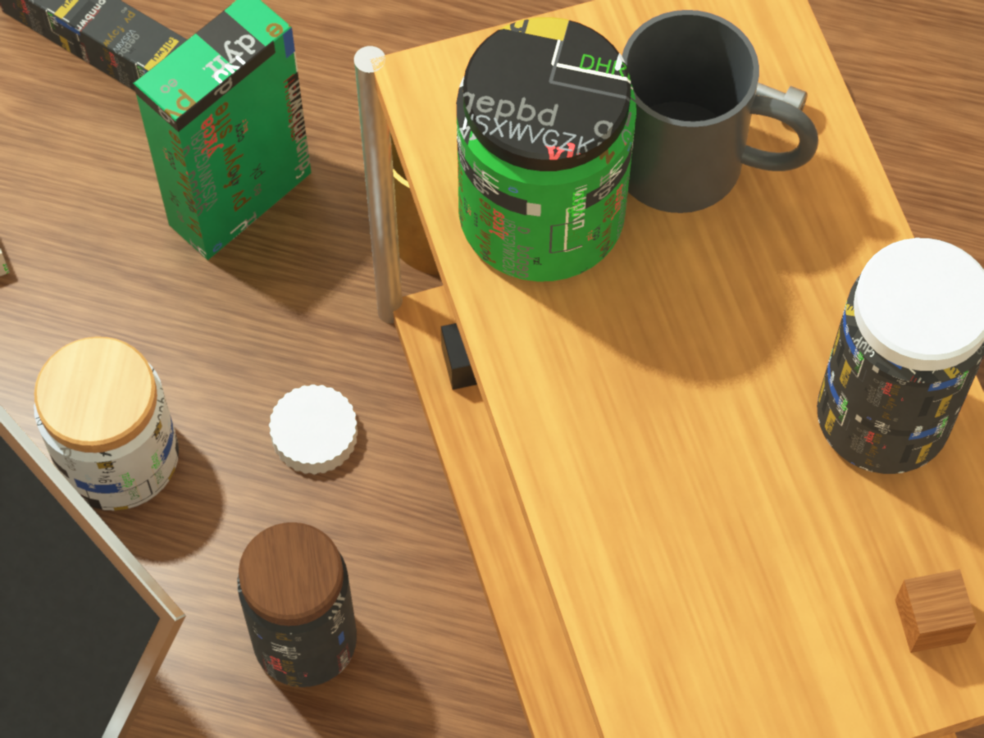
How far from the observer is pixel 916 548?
3.760 ft

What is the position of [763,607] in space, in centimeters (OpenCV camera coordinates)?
(13.2, 11.6, 113.2)

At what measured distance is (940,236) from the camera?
1.568 m

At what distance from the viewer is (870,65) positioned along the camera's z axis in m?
1.628

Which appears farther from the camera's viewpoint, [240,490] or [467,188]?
[240,490]

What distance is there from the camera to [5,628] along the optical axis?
134.3 centimetres

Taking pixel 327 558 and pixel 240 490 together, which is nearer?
pixel 327 558

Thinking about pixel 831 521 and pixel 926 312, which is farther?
pixel 831 521

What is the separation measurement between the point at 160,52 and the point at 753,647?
676 millimetres

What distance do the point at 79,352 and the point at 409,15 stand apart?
385 millimetres

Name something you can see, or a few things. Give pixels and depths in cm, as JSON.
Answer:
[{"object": "mug", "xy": [699, 87], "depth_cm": 123.7}, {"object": "box", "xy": [225, 125], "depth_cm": 145.0}]

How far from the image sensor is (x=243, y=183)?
1.522 metres

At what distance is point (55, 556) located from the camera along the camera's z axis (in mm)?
1291

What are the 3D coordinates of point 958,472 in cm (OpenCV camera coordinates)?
(23.4, 5.2, 116.4)

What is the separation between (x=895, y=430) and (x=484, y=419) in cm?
42.8

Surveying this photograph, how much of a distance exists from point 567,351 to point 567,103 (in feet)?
0.470

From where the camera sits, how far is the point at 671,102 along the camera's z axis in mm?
1254

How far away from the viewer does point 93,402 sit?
1400mm
